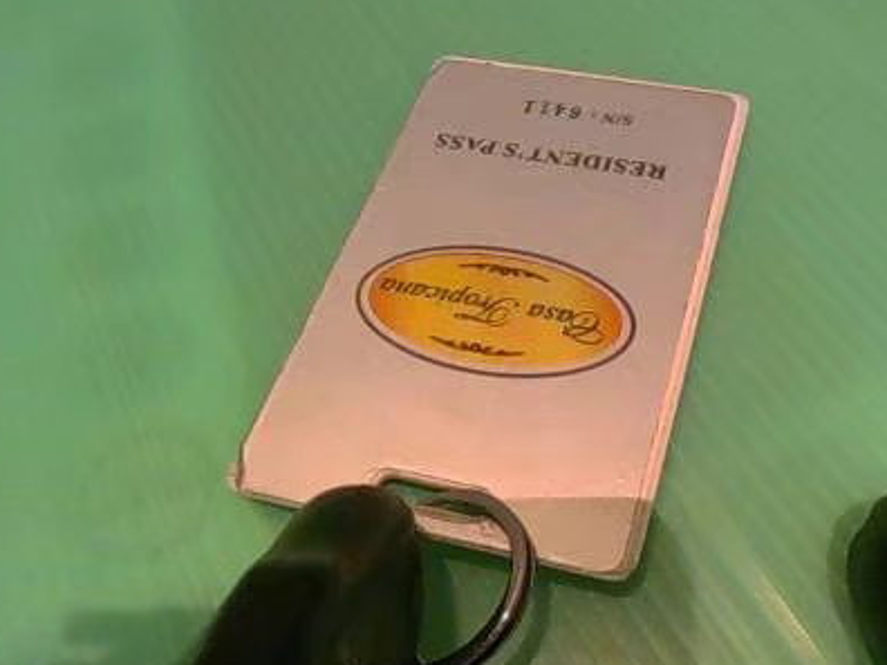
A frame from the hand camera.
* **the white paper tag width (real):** 53 millimeters.
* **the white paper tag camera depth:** 122 millimeters.
